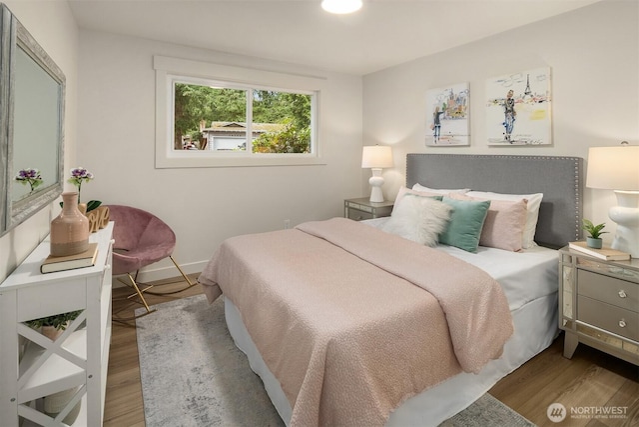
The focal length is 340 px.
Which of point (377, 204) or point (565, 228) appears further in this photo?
point (377, 204)

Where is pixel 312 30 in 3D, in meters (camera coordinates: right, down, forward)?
(-0.07, -1.61, 2.95)

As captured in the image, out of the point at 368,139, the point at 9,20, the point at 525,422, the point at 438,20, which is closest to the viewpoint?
the point at 9,20

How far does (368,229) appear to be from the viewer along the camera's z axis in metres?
2.73

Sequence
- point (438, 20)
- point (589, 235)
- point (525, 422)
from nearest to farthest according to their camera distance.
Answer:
point (525, 422) < point (589, 235) < point (438, 20)

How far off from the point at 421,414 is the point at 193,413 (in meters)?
1.14

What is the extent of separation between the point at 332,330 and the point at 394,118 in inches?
132

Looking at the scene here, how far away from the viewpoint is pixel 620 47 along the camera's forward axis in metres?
2.29

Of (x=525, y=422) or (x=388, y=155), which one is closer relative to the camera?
(x=525, y=422)

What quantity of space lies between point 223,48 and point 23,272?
287 cm

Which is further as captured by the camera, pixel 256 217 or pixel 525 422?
pixel 256 217

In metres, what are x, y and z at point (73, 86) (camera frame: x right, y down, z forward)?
(-2.02, -1.04, 2.76)

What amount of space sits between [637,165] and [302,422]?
7.49 ft

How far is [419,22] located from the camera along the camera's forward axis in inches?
109

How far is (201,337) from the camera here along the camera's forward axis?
2434 mm

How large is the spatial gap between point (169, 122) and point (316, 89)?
180 cm

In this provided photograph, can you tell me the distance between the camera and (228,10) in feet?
8.41

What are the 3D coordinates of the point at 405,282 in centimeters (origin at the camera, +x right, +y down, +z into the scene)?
(45, 36, 173)

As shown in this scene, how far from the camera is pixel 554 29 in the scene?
2.62 meters

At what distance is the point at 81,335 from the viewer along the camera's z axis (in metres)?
1.67

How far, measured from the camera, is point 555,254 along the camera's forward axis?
2.40 m

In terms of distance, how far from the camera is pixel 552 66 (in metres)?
2.65

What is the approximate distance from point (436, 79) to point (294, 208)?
86.1 inches
